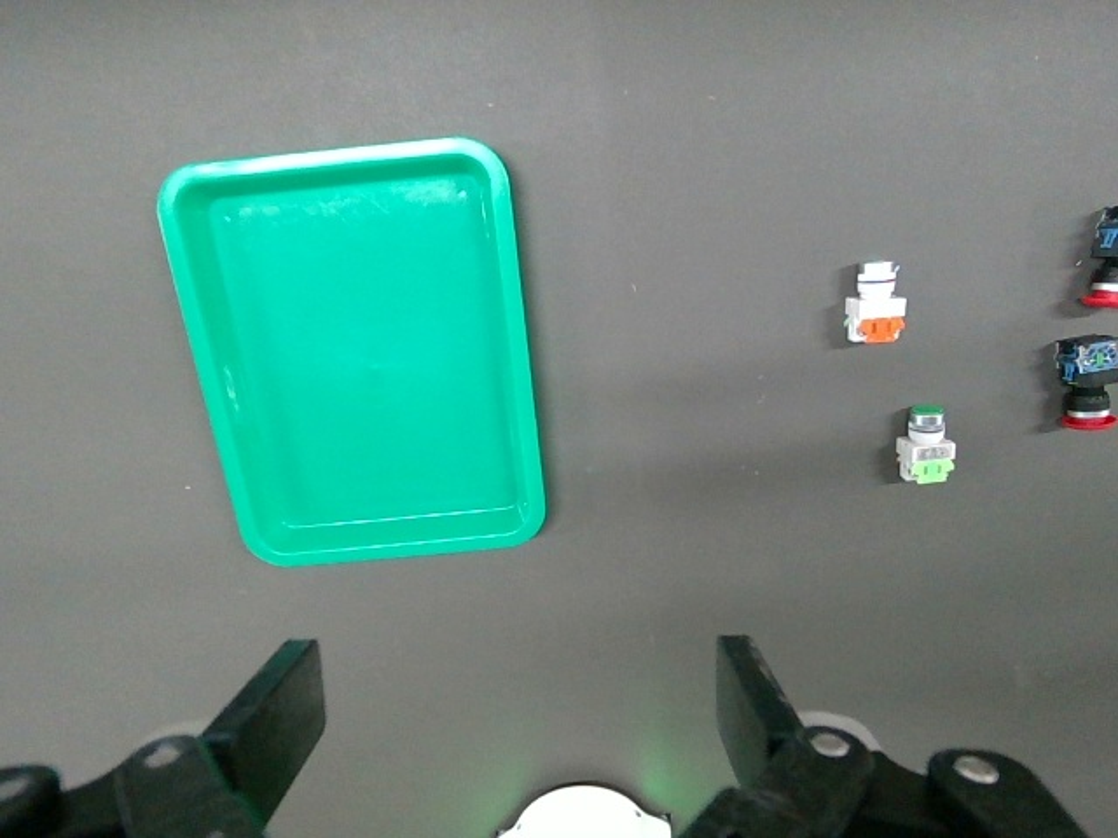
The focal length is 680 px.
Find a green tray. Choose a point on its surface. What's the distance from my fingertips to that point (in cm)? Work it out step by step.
Where the fingertips would meet: pixel (521, 682), depth ≈ 16.4 cm
Green tray: pixel (346, 280), depth ≈ 54.4 cm
Forward = object depth - fingertip depth = 54.4 - 16.4 = 38.0 cm
Right of the fingertips ≈ -16.5 cm
Down from the fingertips ≈ -18.0 cm
Distance = √(forward² + right² + down²) = √(38.0² + (-16.5)² + (-18.0)²) = 45.2 cm
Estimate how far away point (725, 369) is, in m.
0.572
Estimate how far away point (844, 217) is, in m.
0.536
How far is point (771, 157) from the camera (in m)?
0.522
